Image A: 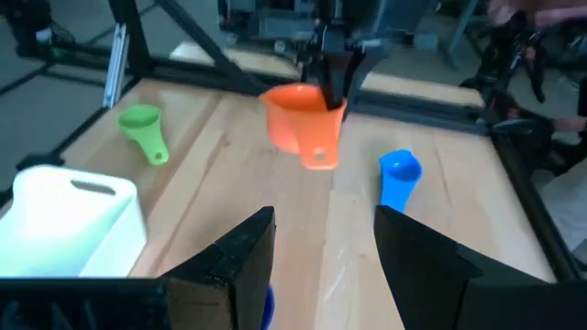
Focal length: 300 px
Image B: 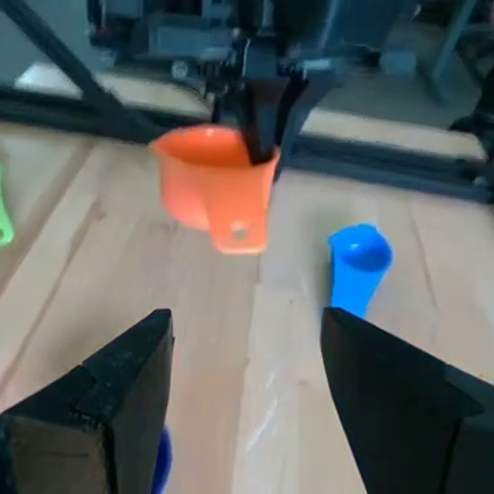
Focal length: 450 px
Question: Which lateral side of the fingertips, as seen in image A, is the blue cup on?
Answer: right

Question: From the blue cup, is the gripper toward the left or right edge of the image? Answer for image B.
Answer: left

